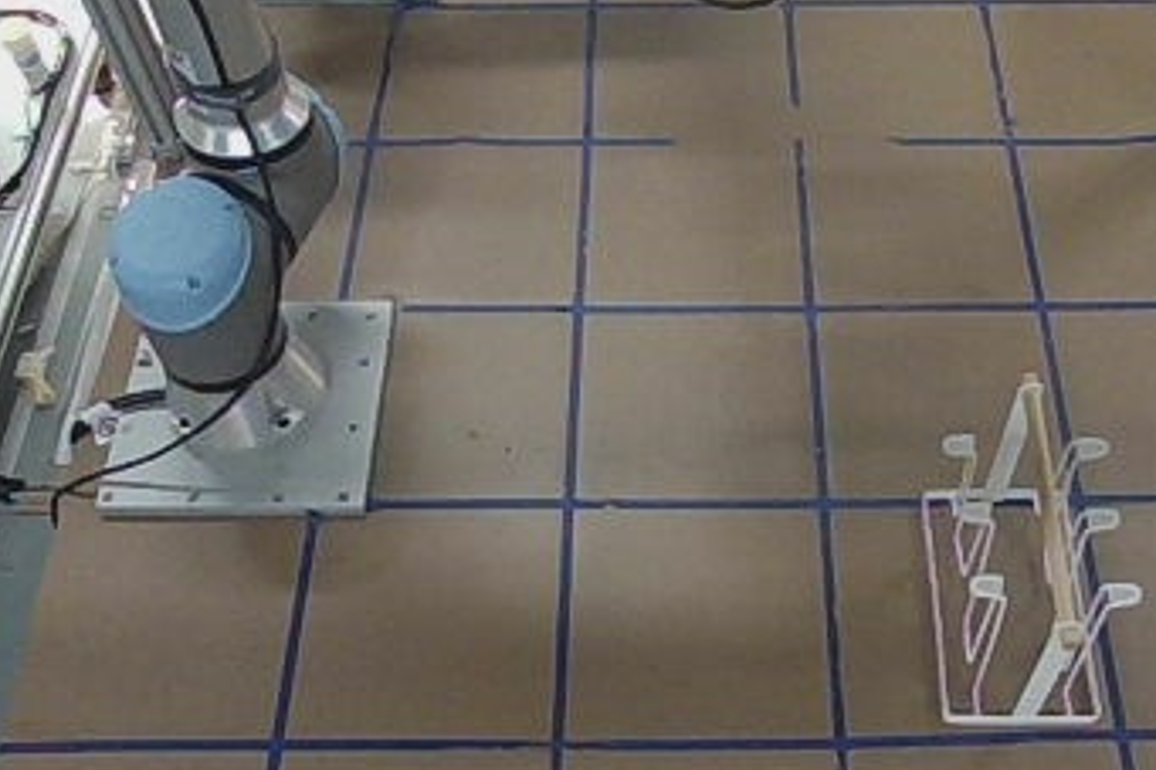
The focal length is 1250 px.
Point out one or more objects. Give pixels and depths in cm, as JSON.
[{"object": "white wire cup rack", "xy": [1015, 622], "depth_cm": 111.6}]
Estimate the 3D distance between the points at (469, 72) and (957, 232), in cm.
61.1
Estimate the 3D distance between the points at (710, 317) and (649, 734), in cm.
46.7
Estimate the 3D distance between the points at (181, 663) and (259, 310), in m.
0.316
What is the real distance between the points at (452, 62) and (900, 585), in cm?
85.8
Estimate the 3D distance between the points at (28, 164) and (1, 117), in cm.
18.0
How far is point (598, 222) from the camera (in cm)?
136.1
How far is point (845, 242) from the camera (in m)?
1.348
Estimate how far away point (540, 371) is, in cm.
126.1
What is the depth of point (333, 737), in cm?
107.0
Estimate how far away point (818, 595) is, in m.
1.134
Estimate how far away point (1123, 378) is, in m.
1.255
